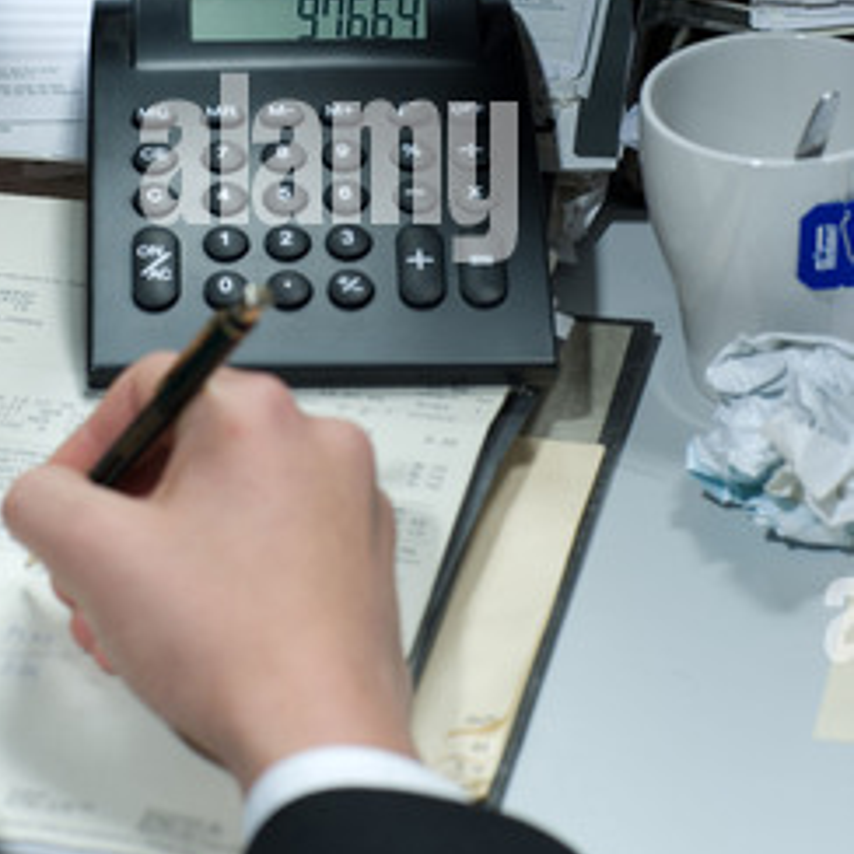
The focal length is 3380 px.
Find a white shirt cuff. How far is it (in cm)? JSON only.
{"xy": [337, 775], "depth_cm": 93.1}
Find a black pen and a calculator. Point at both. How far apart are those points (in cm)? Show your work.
Black pen: pixel (183, 383), depth ≈ 98.5 cm
Calculator: pixel (316, 173), depth ≈ 117.9 cm
Gap in the image plane ≈ 7.4 cm
Depth gap = 117.9 - 98.5 = 19.4 cm
Distance = √(gap in the image plane² + depth gap²) = √(7.4² + 19.4²) = 20.8 cm
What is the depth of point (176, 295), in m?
1.15
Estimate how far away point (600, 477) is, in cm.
113.4
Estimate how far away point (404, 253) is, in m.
1.15
